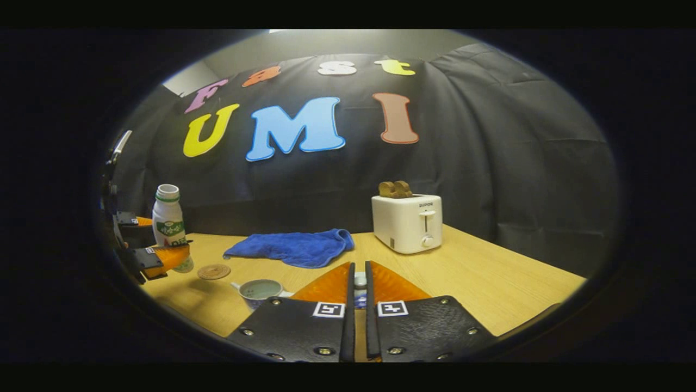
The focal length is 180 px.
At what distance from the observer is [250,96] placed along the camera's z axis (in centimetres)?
57.0

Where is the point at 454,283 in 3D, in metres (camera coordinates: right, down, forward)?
(0.170, 0.153, 0.212)

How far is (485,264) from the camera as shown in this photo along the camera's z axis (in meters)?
0.237

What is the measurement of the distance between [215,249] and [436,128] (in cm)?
96.4

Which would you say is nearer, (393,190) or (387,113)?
(393,190)

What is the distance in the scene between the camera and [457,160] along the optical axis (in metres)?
0.531

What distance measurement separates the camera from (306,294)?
8.5cm

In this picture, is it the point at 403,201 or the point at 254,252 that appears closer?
the point at 403,201

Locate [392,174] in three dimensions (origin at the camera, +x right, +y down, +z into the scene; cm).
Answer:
(15.2, -10.4, 59.3)

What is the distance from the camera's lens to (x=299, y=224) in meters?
0.603

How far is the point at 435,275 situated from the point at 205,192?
85.3 cm

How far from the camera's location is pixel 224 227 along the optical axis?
0.589 metres

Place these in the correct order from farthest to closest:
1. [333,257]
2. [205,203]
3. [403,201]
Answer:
[205,203] → [333,257] → [403,201]

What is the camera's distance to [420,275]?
26.8 cm

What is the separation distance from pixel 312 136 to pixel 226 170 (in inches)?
15.14

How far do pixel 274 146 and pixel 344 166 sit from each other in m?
0.272

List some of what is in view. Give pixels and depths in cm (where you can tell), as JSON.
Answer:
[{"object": "counter", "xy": [490, 283]}, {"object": "coaster", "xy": [212, 271], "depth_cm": 28.1}, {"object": "teapot lid", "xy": [360, 283], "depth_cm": 10.5}]

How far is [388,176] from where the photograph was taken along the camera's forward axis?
0.592 m
